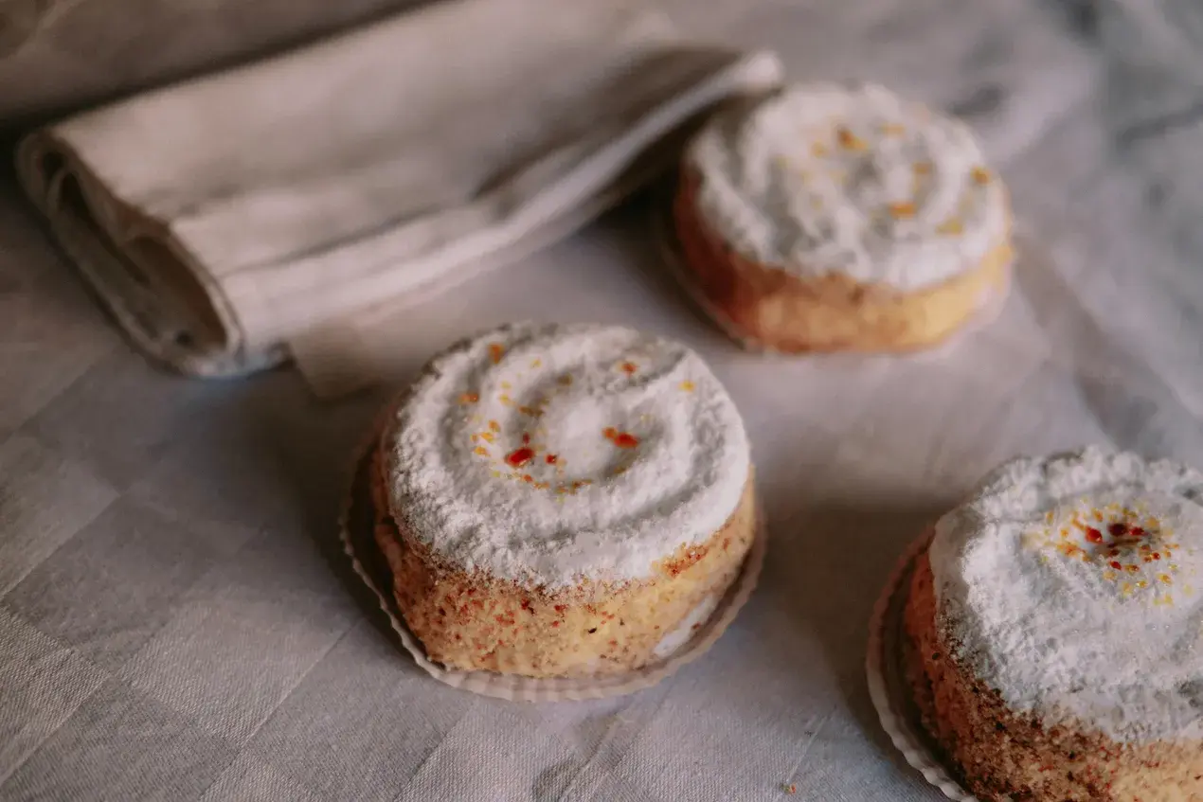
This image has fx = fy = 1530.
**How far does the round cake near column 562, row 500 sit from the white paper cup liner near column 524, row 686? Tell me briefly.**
Best guess: 41 mm.

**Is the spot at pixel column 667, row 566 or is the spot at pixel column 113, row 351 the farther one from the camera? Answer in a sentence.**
The spot at pixel column 113, row 351 is deeper.

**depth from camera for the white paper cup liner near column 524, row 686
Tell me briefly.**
314 mm from the camera.

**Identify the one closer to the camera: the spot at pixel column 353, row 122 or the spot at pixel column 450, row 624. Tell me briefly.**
The spot at pixel column 450, row 624, I think.

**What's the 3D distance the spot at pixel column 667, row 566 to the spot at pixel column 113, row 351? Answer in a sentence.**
They're about 148 mm apart.

